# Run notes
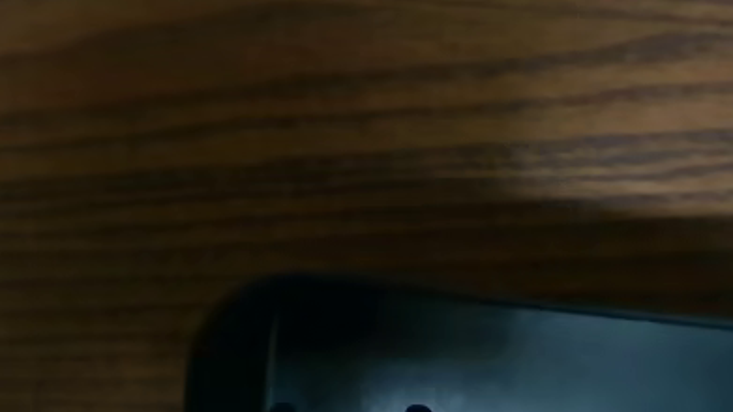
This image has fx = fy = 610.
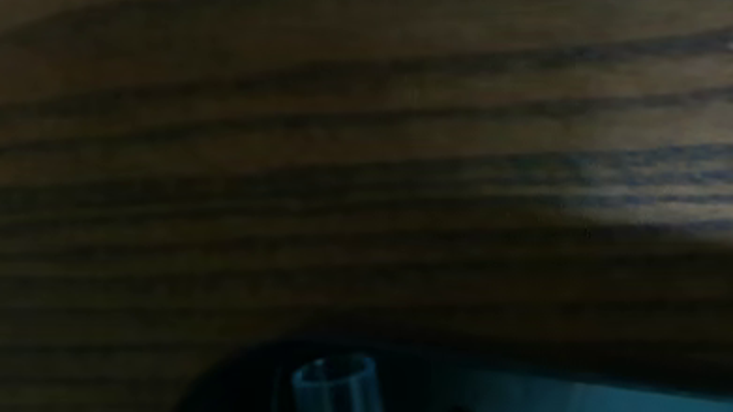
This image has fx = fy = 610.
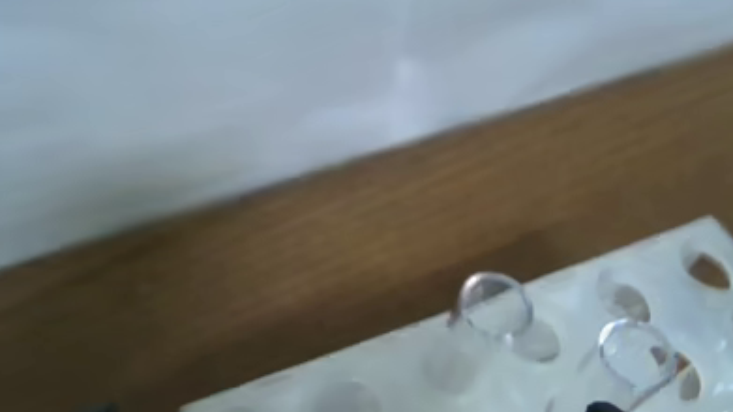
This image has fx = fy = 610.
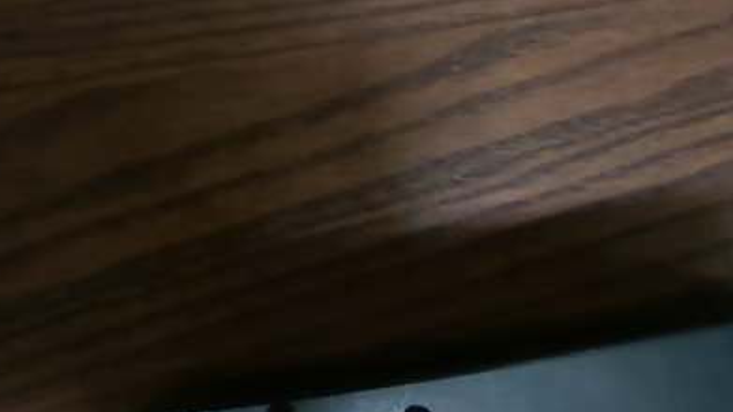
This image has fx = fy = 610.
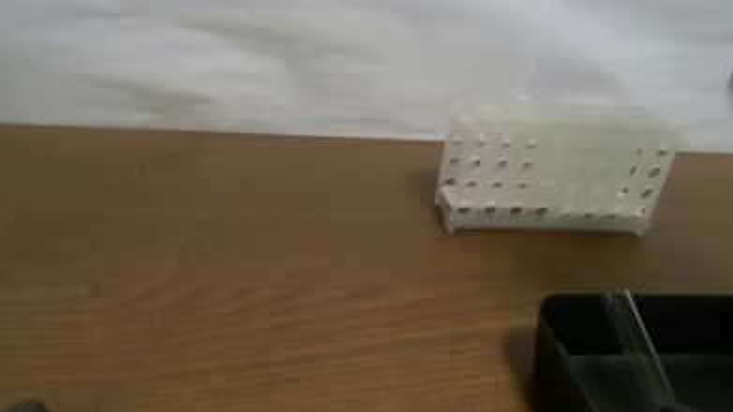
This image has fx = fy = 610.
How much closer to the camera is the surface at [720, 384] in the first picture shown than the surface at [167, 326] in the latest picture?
204 mm.
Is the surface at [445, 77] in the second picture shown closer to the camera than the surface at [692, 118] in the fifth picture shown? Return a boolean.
True
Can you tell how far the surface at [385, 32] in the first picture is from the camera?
Roughly 163 mm.
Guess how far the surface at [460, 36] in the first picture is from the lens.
Roughly 163 mm.
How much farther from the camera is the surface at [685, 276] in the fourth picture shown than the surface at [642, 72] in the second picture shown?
34 mm.
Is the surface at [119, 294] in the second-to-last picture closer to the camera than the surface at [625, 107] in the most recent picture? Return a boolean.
True
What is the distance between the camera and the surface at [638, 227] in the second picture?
Roughly 131 mm.
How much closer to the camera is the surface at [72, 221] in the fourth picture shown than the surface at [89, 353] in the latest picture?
193 mm.
